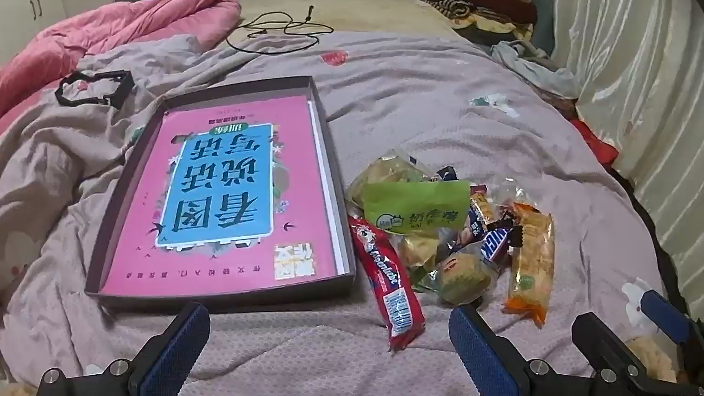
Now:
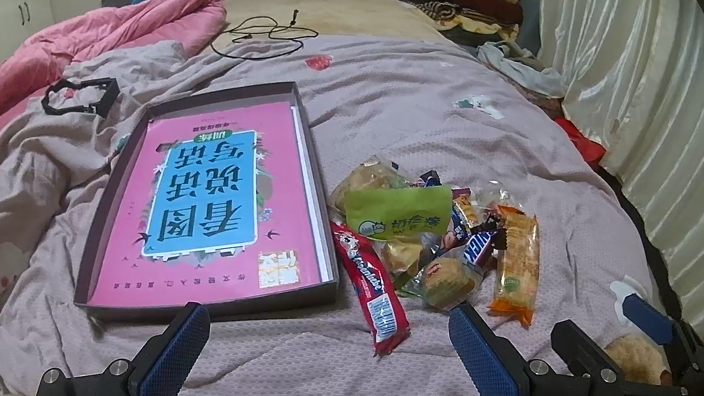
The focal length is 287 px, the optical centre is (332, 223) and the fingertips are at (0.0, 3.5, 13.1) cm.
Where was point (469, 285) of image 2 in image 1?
[485, 281]
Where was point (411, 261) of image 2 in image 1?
[428, 256]
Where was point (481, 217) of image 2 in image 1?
[497, 215]
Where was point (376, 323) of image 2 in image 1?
[392, 317]
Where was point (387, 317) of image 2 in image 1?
[403, 311]
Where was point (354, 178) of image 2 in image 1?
[372, 171]
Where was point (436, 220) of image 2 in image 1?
[454, 214]
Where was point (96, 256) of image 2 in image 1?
[108, 246]
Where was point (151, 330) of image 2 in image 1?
[163, 320]
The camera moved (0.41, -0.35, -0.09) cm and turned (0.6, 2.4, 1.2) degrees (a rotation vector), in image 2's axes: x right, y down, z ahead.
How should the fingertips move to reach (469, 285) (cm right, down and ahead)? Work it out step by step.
Match in image 1: (485, 281)
Lens distortion: too large to triangulate
Depth ≈ 18.9 cm
Right of the camera ≈ 10.1 cm
Down from the camera ≈ 4.5 cm
Offset = (right, down, depth) − fingertips = (10.1, 4.5, 18.9) − (0.0, 3.5, 13.1) = (10.1, 1.0, 5.8) cm
Between the fingers? no
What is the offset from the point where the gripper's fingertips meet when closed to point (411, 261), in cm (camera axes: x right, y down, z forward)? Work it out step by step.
Match in image 1: (428, 256)
Lens distortion: small
Corrected for the turn = (428, 256) rotated by (-0.6, -2.4, -1.2) degrees = (416, 257)
Shift in x = 416 − 411 = 5 px, too small to triangulate
Depth ≈ 20.2 cm
Right of the camera ≈ 5.8 cm
Down from the camera ≈ 2.7 cm
Offset = (right, down, depth) − fingertips = (5.8, 2.7, 20.2) − (0.0, 3.5, 13.1) = (5.8, -0.8, 7.1) cm
Between the fingers? no
